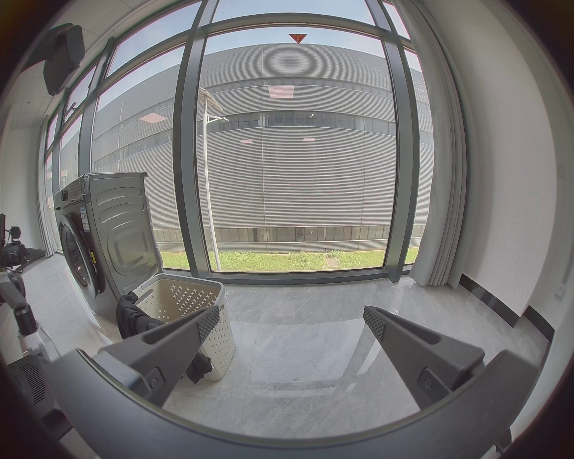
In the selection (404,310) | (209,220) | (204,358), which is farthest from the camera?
(209,220)

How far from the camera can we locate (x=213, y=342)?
0.40m

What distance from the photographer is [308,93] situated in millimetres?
796

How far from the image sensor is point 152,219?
1018mm

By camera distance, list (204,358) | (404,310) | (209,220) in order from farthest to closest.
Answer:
1. (209,220)
2. (404,310)
3. (204,358)

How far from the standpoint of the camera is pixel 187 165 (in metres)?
0.84

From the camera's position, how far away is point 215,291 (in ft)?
1.81

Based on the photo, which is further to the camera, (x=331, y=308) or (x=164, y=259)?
(x=164, y=259)

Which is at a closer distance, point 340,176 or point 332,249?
point 340,176

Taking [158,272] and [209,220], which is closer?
[158,272]

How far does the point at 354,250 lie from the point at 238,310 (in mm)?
914

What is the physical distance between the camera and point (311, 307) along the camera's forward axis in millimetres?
867

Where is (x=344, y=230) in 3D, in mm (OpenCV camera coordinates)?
(410, 7, 1078)

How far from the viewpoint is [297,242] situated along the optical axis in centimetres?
109.8

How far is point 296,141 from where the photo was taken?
89.8 centimetres

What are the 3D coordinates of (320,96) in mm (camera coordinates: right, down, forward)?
(217, -865, 803)

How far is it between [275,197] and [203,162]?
549 millimetres

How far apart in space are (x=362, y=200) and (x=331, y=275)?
59.3 cm

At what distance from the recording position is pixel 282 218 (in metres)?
1.04

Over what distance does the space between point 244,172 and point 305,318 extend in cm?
95.5

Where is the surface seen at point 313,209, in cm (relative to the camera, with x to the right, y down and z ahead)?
(17.7, -13.2, 103.1)

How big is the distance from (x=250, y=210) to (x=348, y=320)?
0.90 meters

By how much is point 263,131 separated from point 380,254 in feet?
4.13
